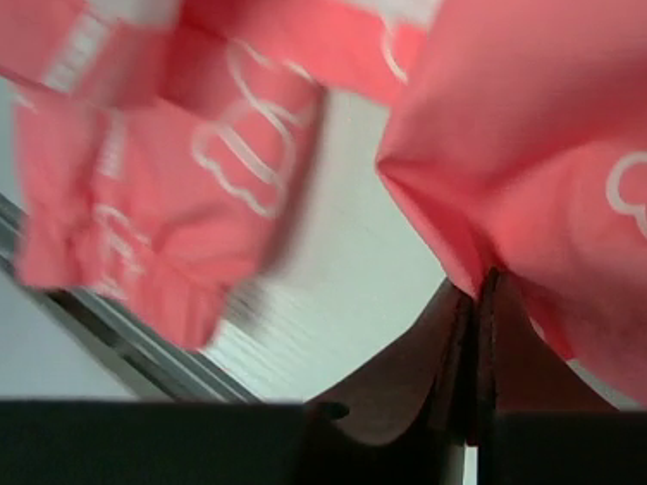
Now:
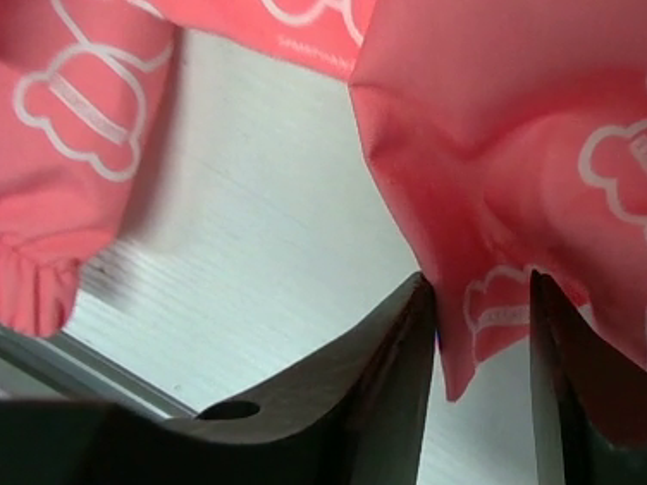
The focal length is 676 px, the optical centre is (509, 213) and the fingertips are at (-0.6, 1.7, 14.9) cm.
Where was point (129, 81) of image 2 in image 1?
[282, 132]
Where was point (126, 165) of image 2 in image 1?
[272, 203]
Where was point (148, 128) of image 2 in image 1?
[293, 173]
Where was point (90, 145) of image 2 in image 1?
[246, 183]
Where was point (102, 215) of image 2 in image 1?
[249, 246]
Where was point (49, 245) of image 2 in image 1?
[204, 269]
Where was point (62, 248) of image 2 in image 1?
[214, 272]
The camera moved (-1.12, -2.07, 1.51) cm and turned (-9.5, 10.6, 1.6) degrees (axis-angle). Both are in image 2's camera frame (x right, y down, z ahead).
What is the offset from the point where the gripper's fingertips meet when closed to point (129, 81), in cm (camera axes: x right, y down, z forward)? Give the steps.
Same point in image 1: (282, 132)
Lens distortion: small
With the camera's turn undone = (282, 132) rotated by (9.5, -10.6, -1.6) degrees = (116, 11)
Shift in y = 11 - 81 = -70 px
Pixels from centre = 11 - 213 = -202 px
Depth = (focal length × move down - pixels from centre × move ahead) / shift = (676 × (-2.07) - (-202) × 1.51) / (-70) = (-1399.32 - (-305.02)) / (-70) = -1094.3 / (-70) = 15.6 cm
Right of the camera = (x - centre x) × depth / focal length = (129 - 509) × 15.6 / 676 = -8.8 cm
Down from the camera = (y - centre y) × depth / focal length = (81 - 213) × 15.6 / 676 = -3.0 cm
From the fingertips = (right, down, depth) - fingertips = (-8.8, -3.0, 15.6) - (-0.6, 1.7, 14.9) = (-8.2, -4.7, 0.7) cm
Would closing now pinch that exact spot? no
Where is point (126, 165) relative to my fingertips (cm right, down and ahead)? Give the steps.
Same point in image 1: (272, 203)
Lens distortion: small
With the camera's turn undone = (272, 203) rotated by (9.5, -10.6, -1.6) degrees = (112, 92)
Shift in y = 92 - 165 = -73 px
Pixels from centre = 92 - 213 = -121 px
Depth = (focal length × move down - pixels from centre × move ahead) / shift = (676 × (-2.07) - (-121) × 1.51) / (-73) = (-1399.32 - (-182.71)) / (-73) = -1216.61 / (-73) = 16.7 cm
Right of the camera = (x - centre x) × depth / focal length = (126 - 509) × 16.7 / 676 = -9.5 cm
Down from the camera = (y - centre y) × depth / focal length = (165 - 213) × 16.7 / 676 = -1.2 cm
From the fingertips = (right, down, depth) - fingertips = (-9.5, -1.2, 16.7) - (-0.6, 1.7, 14.9) = (-8.9, -2.9, 1.8) cm
Would closing now pinch that exact spot? no
